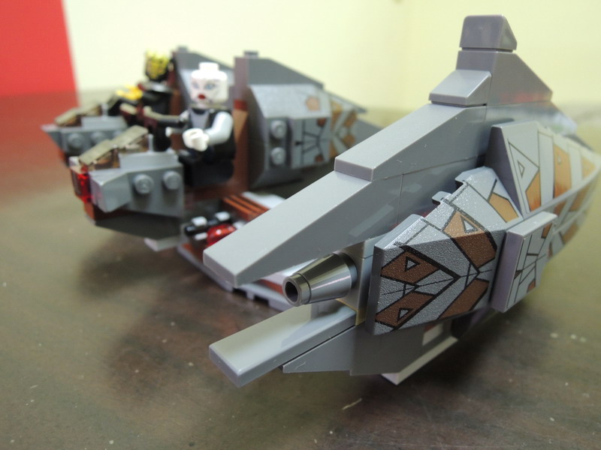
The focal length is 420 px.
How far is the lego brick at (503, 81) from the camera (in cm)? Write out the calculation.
Edges: (459, 51), (550, 99)
Physical size ≈ 2.2 cm
Size in the image = √((550 − 459)² + (99 − 51)²) = 103 px
Distance from the camera = focal length × physical size ÷ size in the image = 420 × 2.2 ÷ 103 = 9.0 cm
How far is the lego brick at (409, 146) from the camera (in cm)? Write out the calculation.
Edges: (336, 158), (483, 123)
Physical size ≈ 2.7 cm
Size in the image = √((483 − 336)² + (158 − 123)²) = 151 px
Distance from the camera = focal length × physical size ÷ size in the image = 420 × 2.7 ÷ 151 = 7.5 cm
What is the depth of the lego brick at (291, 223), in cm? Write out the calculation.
Edges: (203, 262), (401, 182)
Physical size ≈ 3.2 cm
Size in the image = √((401 − 203)² + (262 − 182)²) = 214 px
Distance from the camera = focal length × physical size ÷ size in the image = 420 × 3.2 ÷ 214 = 6.3 cm
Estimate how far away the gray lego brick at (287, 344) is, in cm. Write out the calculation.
Edges: (220, 370), (348, 306)
Physical size ≈ 2.3 cm
Size in the image = √((348 − 220)² + (370 − 306)²) = 143 px
Distance from the camera = focal length × physical size ÷ size in the image = 420 × 2.3 ÷ 143 = 6.8 cm
